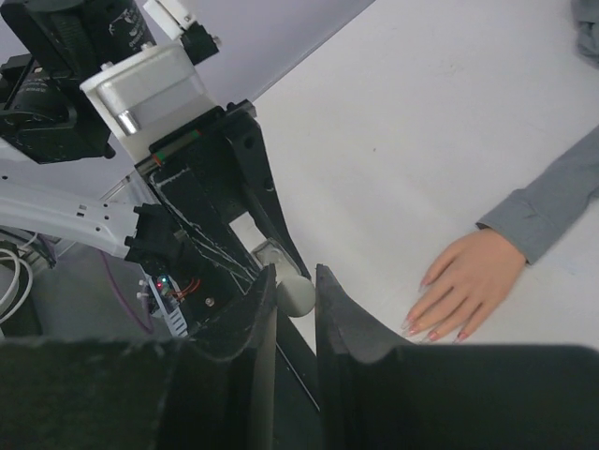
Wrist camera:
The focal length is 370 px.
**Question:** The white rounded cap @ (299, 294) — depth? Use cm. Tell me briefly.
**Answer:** About 13.4 centimeters from the camera.

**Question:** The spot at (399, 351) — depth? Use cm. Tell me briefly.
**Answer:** About 3.6 centimeters from the camera.

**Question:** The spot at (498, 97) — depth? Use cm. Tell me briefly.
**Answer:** About 55.6 centimeters from the camera.

